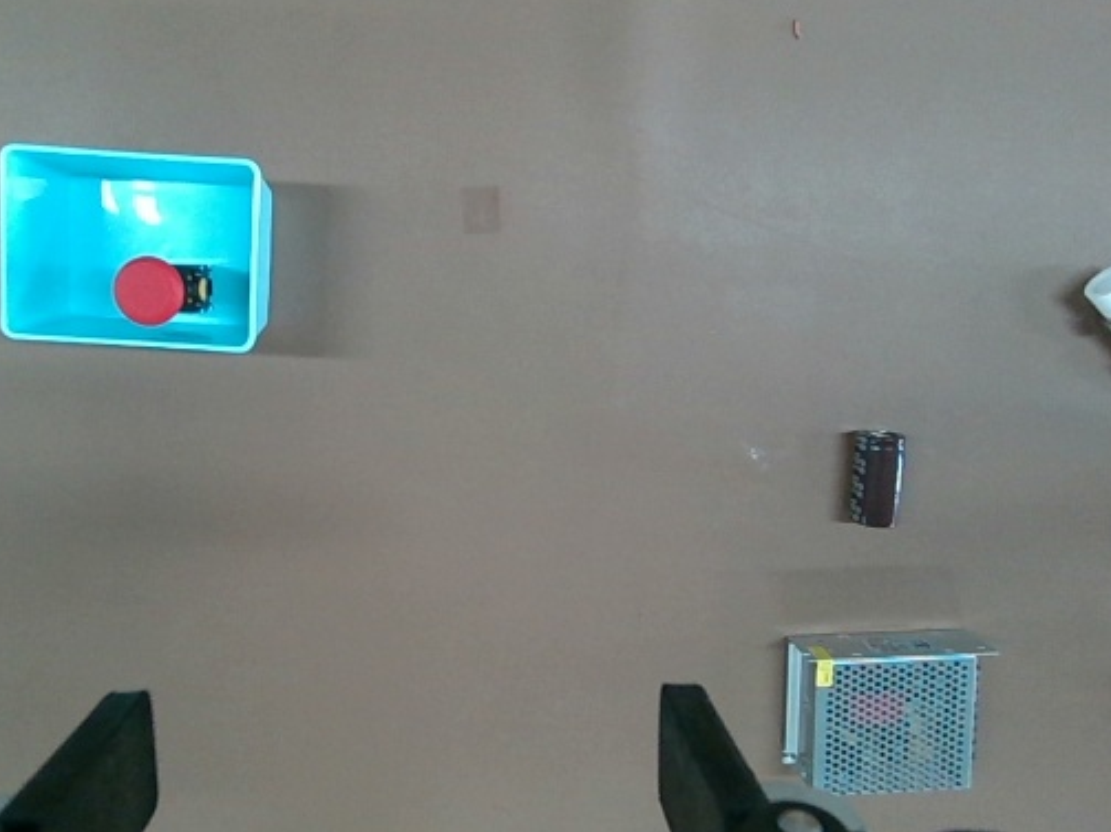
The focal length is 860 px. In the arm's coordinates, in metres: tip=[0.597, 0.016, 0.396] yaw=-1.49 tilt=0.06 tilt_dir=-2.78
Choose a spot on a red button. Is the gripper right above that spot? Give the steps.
Red button: at (146, 281)
Where the gripper would land: (440, 389)
Gap right in the image ≈ -0.159 m
Gap up in the image ≈ 0.077 m
Image right, in the arm's axes = (cos(yaw), sin(yaw)) = (cos(-1.49), sin(-1.49)) = (0.081, -0.997)
Image up, in the arm's axes = (-sin(yaw), cos(yaw)) = (0.997, 0.081)
Move = gap right · image right + gap up · image up = -0.159 · (0.081, -0.997) + 0.077 · (0.997, 0.081) = (0.064, 0.165) m
New position = tip + move = (0.597, 0.016) + (0.064, 0.165) = (0.661, 0.181) m
Distance to move = √(0.064² + 0.165²) = 0.177 m
Lined up (within 0.02 m)? 0.177 ≥ 0.02, so no
